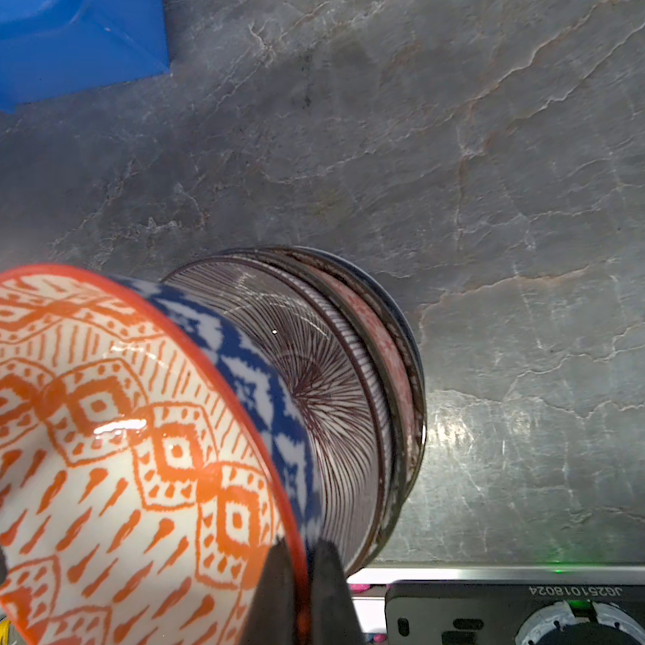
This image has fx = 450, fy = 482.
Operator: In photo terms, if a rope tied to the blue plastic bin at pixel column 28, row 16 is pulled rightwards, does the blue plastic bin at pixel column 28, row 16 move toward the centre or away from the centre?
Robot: toward the centre
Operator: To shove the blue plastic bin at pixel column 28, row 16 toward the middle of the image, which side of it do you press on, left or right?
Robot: left
